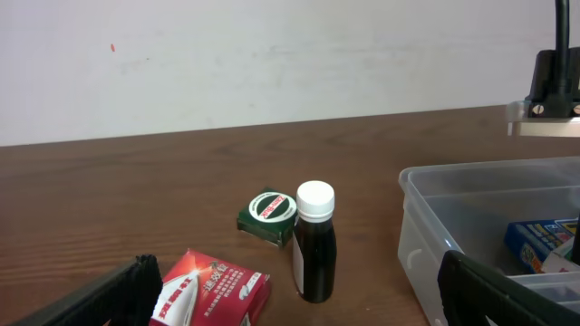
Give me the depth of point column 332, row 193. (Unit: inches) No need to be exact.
9
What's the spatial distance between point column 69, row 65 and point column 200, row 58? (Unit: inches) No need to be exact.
9
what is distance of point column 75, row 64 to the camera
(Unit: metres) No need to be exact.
0.51
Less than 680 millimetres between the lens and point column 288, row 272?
Yes
